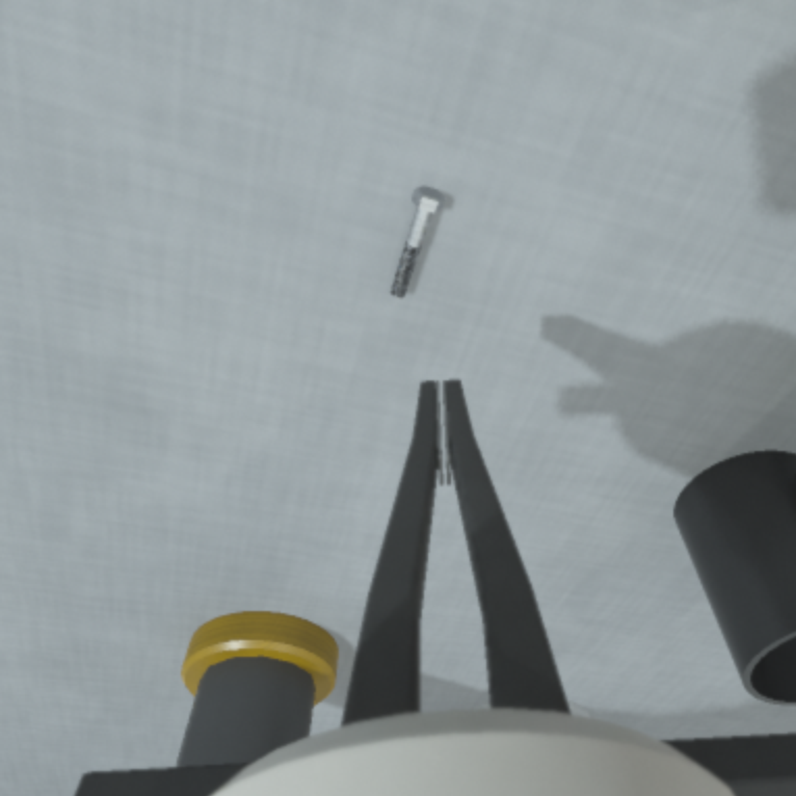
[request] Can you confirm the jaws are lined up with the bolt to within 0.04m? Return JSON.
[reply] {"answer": true}
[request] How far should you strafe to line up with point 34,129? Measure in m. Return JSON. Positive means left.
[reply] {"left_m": 0.124}
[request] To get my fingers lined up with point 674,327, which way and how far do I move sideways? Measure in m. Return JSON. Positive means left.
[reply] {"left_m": -0.095}
